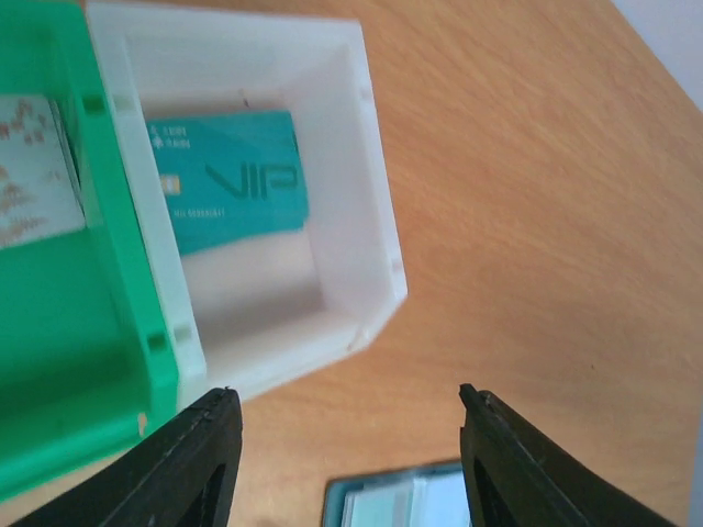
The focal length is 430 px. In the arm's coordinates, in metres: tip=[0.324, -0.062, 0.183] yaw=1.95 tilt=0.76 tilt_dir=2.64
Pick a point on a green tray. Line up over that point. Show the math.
Green tray: at (89, 362)
Where the gripper would land: (168, 320)
Offset right in the image ≈ -0.038 m
Offset up in the image ≈ -0.018 m
Image right, in the arm's axes = (cos(yaw), sin(yaw)) = (cos(1.95), sin(1.95)) = (-0.370, 0.929)
Image up, in the arm's axes = (-sin(yaw), cos(yaw)) = (-0.929, -0.370)
Move = offset right * image right + offset up * image up = -0.038 * (-0.370, 0.929) + (-0.018) * (-0.929, -0.370) = (0.031, -0.029) m
Target = tip + move = (0.324, -0.062) + (0.031, -0.029) = (0.355, -0.091) m
Distance to move = sqrt(0.031^2 + (-0.029)^2) = 0.042 m
Lined up already (within 0.02 m)? 0.042 >= 0.02, so no
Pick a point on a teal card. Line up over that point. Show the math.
Teal card: at (231, 169)
Where the gripper would land: (168, 320)
Offset right in the image ≈ 0.030 m
Offset up in the image ≈ 0.085 m
Image right, in the arm's axes = (cos(yaw), sin(yaw)) = (cos(1.95), sin(1.95)) = (-0.370, 0.929)
Image up, in the arm's axes = (-sin(yaw), cos(yaw)) = (-0.929, -0.370)
Move = offset right * image right + offset up * image up = 0.030 * (-0.370, 0.929) + 0.085 * (-0.929, -0.370) = (-0.090, -0.004) m
Target = tip + move = (0.324, -0.062) + (-0.090, -0.004) = (0.234, -0.066) m
Distance to move = sqrt((-0.090)^2 + (-0.004)^2) = 0.090 m
Lined up already (within 0.02 m)? 0.090 >= 0.02, so no
